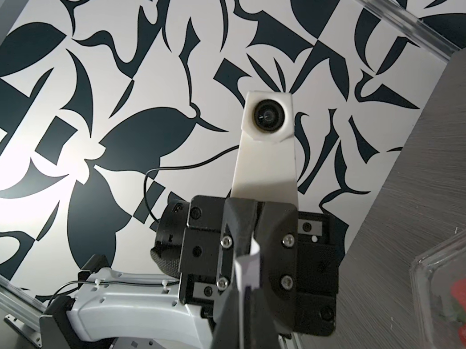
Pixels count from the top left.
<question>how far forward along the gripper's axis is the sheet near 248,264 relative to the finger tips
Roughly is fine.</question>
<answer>Along the gripper's pointing direction, the sheet near 248,264 lies ahead of the fingertips by 6 millimetres.</answer>
